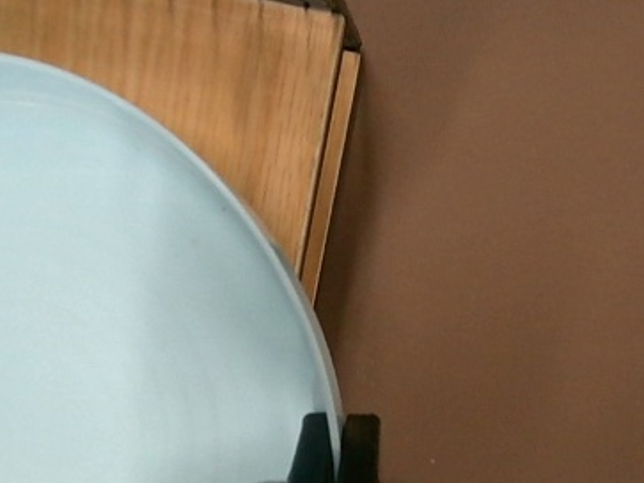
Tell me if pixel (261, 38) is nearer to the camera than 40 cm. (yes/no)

Yes.

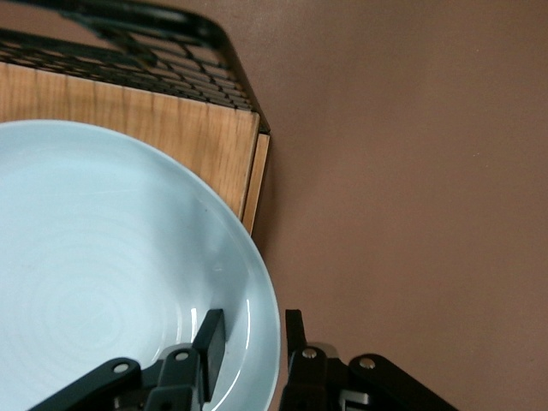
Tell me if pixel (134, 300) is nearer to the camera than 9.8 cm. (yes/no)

No.

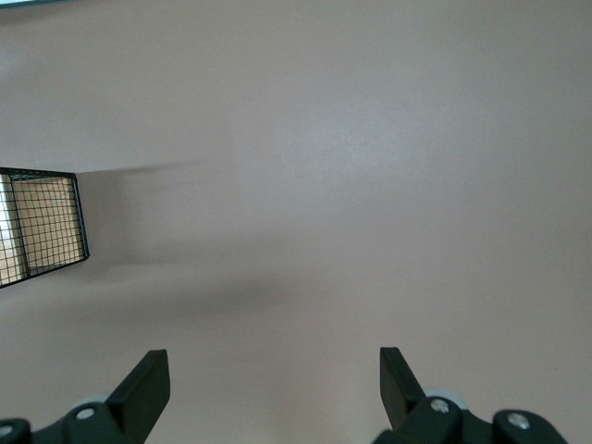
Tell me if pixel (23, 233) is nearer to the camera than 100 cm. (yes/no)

Yes.

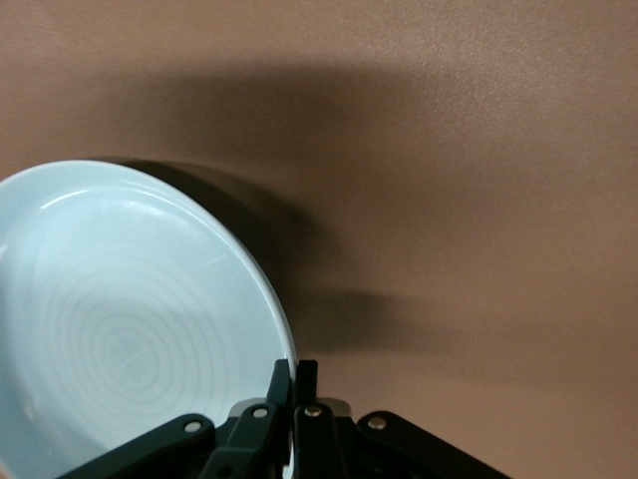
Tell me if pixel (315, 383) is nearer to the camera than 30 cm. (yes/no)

Yes.

